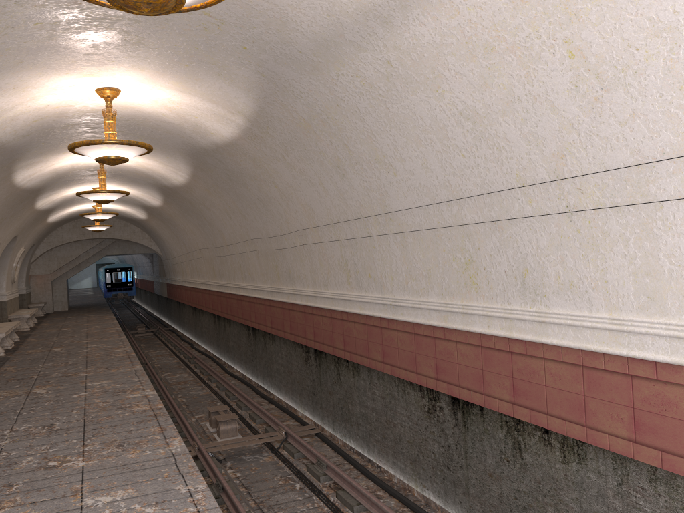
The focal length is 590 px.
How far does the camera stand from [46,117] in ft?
26.7

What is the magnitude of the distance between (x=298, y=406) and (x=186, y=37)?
22.6ft

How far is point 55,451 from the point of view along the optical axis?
228 inches

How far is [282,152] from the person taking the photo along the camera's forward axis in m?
7.84

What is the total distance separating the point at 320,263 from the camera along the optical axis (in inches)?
346

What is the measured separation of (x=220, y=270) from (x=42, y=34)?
412 inches

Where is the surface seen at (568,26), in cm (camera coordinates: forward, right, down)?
(338, 129, -131)

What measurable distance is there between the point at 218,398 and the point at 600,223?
1012 centimetres

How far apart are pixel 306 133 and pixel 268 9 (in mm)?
2111

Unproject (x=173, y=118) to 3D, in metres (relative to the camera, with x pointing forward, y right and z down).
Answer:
(8.64, -2.46, -2.01)

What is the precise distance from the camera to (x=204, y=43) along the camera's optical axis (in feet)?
19.2

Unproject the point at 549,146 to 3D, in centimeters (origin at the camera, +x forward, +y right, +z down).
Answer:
(405, 142, -75)

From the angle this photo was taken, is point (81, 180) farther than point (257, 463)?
Yes

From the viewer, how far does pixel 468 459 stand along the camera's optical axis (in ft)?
19.1

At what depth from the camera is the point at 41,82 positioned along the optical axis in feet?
21.9

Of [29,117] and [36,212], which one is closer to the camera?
[29,117]

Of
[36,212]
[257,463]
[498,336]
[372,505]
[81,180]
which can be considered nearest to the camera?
[498,336]

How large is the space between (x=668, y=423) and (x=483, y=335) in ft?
6.10

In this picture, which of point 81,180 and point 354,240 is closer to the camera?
point 354,240

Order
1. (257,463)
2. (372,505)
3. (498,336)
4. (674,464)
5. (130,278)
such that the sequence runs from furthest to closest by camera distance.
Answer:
1. (130,278)
2. (257,463)
3. (372,505)
4. (498,336)
5. (674,464)

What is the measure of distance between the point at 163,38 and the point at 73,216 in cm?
1911

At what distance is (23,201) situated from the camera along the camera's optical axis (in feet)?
44.6

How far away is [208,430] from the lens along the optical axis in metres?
10.2
